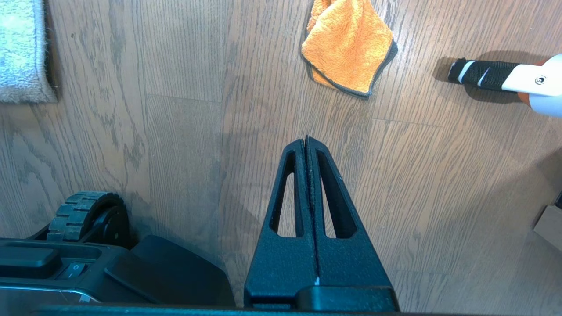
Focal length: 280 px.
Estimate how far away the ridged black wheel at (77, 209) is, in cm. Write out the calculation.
Actual size: about 6.0 cm
Edge pixels: (69, 197), (90, 228)
Size in the image = sqrt((90 - 69)^2 + (228 - 197)^2) = 37 px
Depth = focal length * actual size / size in the image = 280 * 6.0 / 37 = 45.4 cm
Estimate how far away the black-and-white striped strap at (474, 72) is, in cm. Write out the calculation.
Actual size: about 7.5 cm
Edge pixels: (450, 70), (507, 77)
Size in the image = sqrt((507 - 450)^2 + (77 - 70)^2) = 57 px
Depth = focal length * actual size / size in the image = 280 * 7.5 / 57 = 36.8 cm
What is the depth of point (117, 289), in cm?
32.9
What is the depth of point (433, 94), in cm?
45.0
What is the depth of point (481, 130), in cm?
47.0
